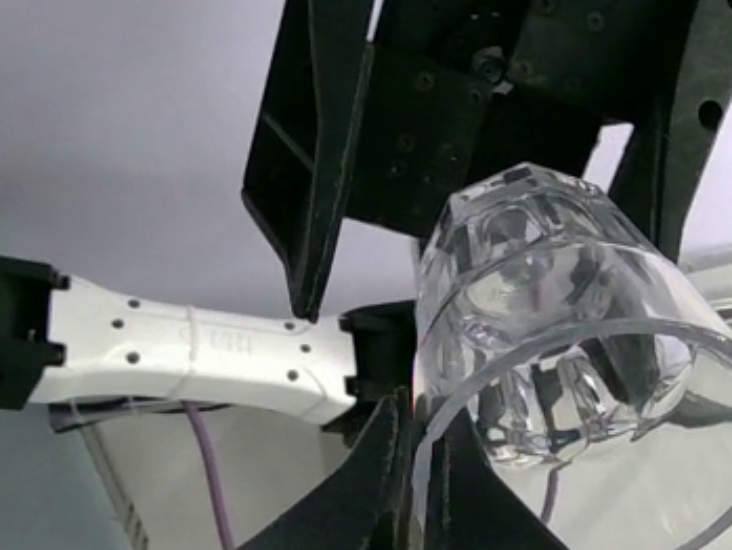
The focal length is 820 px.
Query: Estimate, in the real 3D scene, the distance from the surface at (x=250, y=467) to the surface at (x=112, y=189). In inches, please.
Result: 17.0 inches
Query: which of the surface at (x=441, y=66) and the surface at (x=229, y=481) does the camera see from farther away
Result: The surface at (x=229, y=481)
Query: How far off is the surface at (x=280, y=372) from whoever took this picture, in inches?
Result: 20.9 inches
Query: What's the distance from my viewpoint to the surface at (x=443, y=477), in inches?
Result: 4.0 inches
Query: Find the distance between the surface at (x=632, y=38) and the camera. In inches, please.
Result: 8.7 inches
